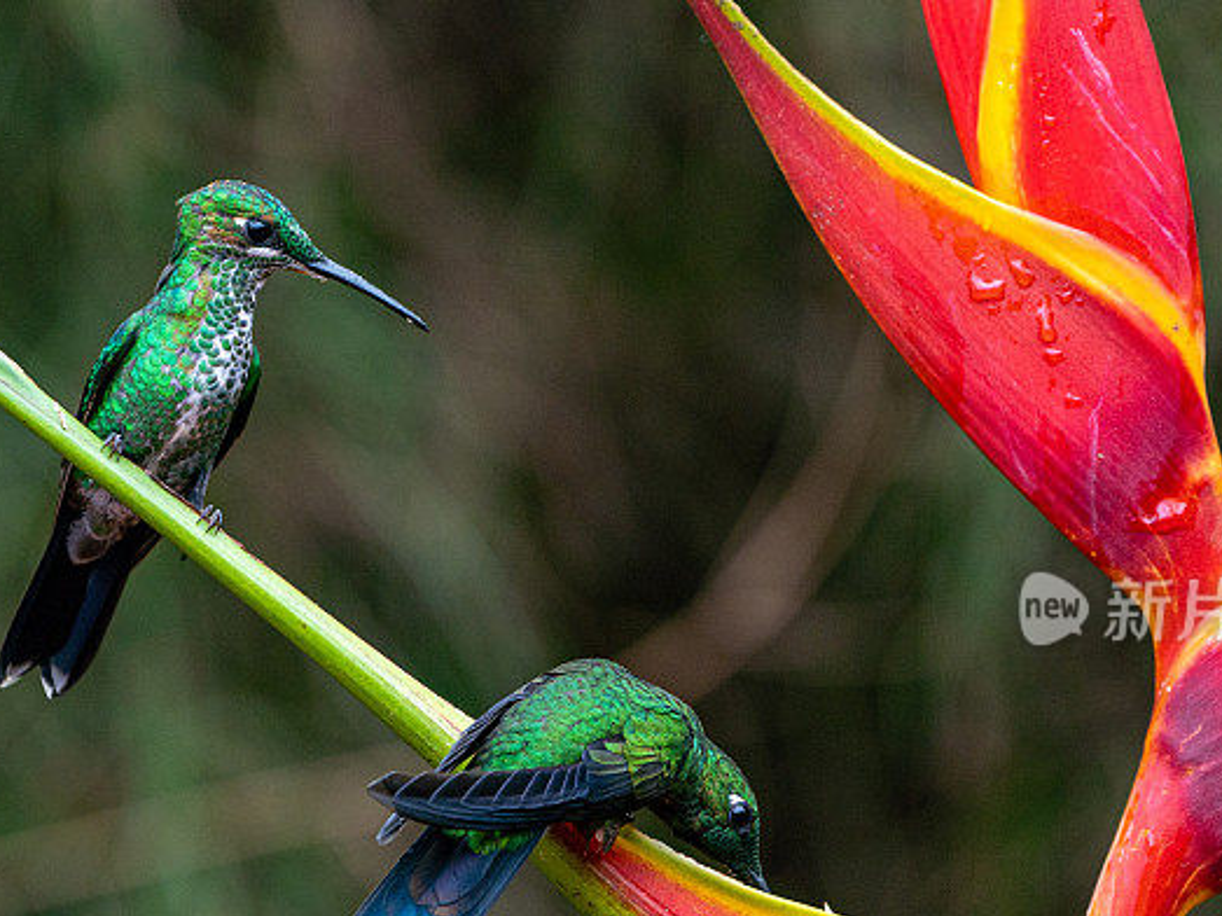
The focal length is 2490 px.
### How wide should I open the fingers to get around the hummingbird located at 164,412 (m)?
0.025 m

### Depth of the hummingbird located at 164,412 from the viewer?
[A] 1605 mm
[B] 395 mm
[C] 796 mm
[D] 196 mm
B

